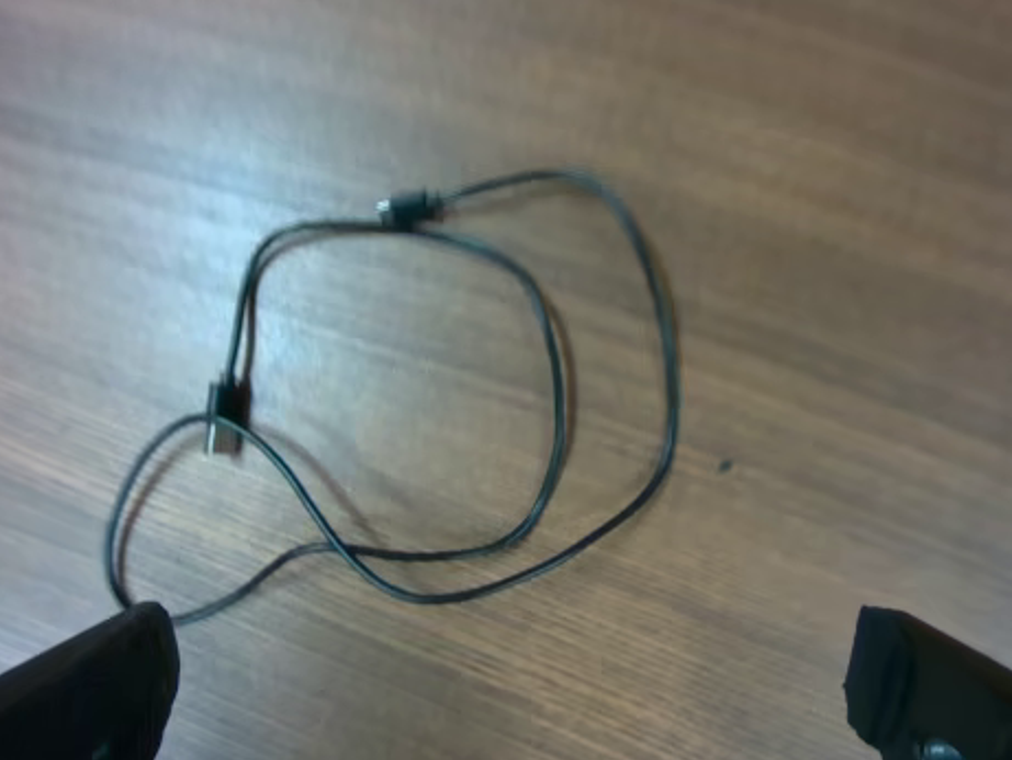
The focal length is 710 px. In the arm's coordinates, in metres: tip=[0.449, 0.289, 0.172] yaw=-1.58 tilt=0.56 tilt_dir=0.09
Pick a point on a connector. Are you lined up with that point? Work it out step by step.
Connector: pixel (411, 207)
Spot straight below the gripper: (555, 529)
Gap right in the picture ≈ -0.058 m
Gap up in the picture ≈ 0.127 m
Picture right, in the arm's axes = (cos(yaw), sin(yaw)) = (cos(-1.58), sin(-1.58)) = (-0.009, -1.000)
Picture up, in the arm's axes = (-sin(yaw), cos(yaw)) = (1.000, -0.009)
Move = gap right * picture right + gap up * picture up = -0.058 * (-0.009, -1.000) + 0.127 * (1.000, -0.009) = (0.128, 0.057) m
Goal = tip + move = (0.449, 0.289) + (0.128, 0.057) = (0.577, 0.346) m
Distance to move = sqrt(0.128^2 + 0.057^2) = 0.140 m
Lined up (within 0.02 m)? 0.140 >= 0.02, so no
